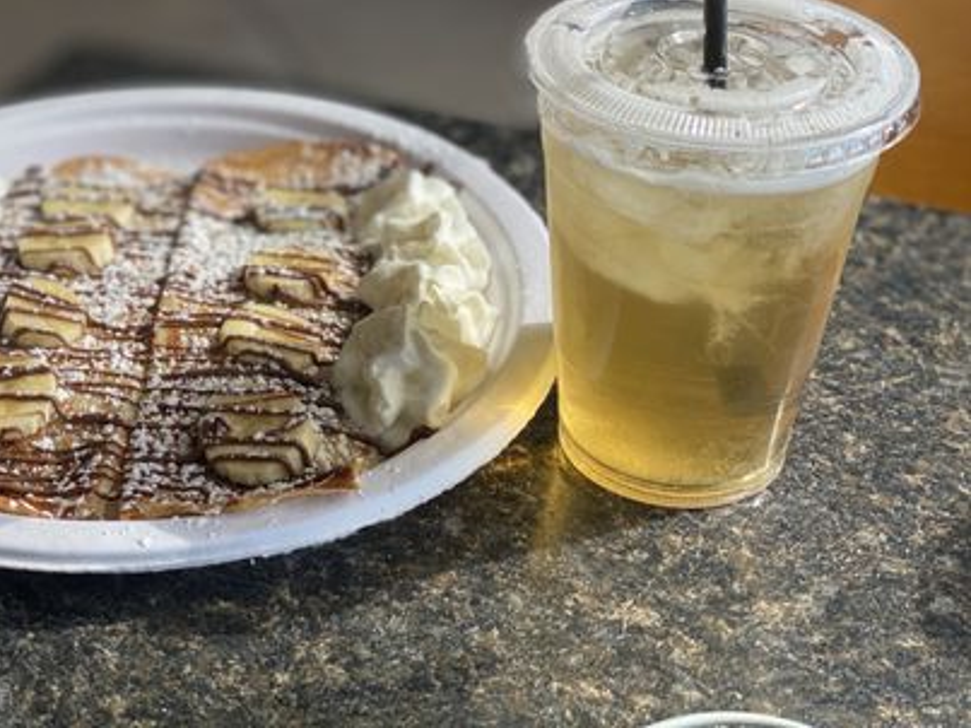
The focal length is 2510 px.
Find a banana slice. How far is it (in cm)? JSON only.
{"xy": [261, 442], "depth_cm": 65.5}
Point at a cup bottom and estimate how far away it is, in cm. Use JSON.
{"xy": [666, 490], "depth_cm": 65.5}
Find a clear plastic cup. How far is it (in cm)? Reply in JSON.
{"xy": [699, 222], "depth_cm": 61.2}
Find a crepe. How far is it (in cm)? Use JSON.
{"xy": [143, 343], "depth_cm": 70.3}
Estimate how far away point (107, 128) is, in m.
0.81
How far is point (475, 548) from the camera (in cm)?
64.3
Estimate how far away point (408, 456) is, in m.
0.65
